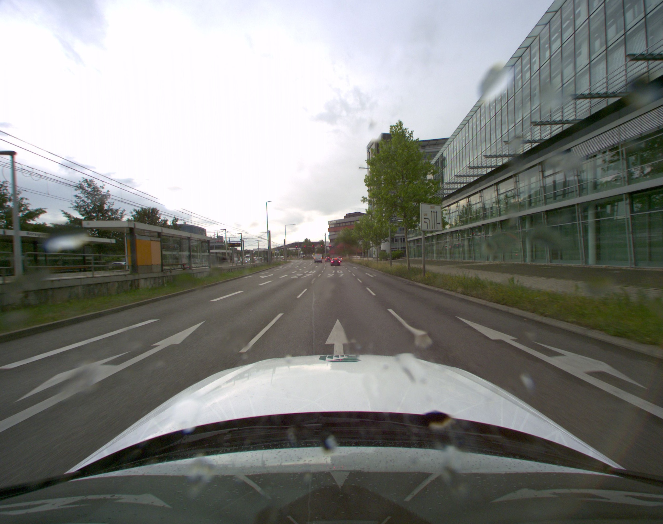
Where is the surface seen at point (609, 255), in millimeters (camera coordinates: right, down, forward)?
(17189, -320, 15611)

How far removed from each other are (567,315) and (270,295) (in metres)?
9.67

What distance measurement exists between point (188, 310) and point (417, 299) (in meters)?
7.83

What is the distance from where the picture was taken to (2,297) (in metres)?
7.09

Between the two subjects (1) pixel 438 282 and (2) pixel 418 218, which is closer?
(1) pixel 438 282

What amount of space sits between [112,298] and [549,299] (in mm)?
14547

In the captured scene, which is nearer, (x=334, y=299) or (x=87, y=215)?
(x=334, y=299)

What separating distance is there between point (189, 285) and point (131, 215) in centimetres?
4669

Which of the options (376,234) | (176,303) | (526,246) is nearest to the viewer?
(176,303)

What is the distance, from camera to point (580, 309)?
5.54m

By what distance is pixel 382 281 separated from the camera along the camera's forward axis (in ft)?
56.2

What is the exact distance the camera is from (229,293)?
11.9 meters

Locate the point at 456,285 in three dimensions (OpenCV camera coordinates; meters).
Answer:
(5.21, 1.06, 10.74)

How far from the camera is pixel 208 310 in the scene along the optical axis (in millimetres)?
7918

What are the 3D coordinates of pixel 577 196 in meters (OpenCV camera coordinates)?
(15.30, -4.04, 15.74)

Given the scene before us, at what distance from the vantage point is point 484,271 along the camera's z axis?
53.4 ft

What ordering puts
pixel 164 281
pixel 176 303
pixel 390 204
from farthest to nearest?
1. pixel 390 204
2. pixel 164 281
3. pixel 176 303

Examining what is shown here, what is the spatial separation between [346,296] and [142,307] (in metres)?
7.32

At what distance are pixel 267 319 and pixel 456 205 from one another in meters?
31.4

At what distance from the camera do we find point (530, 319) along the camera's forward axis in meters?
6.02

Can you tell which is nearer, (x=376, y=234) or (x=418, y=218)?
(x=418, y=218)

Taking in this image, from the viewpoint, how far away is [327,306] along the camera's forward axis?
811cm

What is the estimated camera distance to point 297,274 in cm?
2497
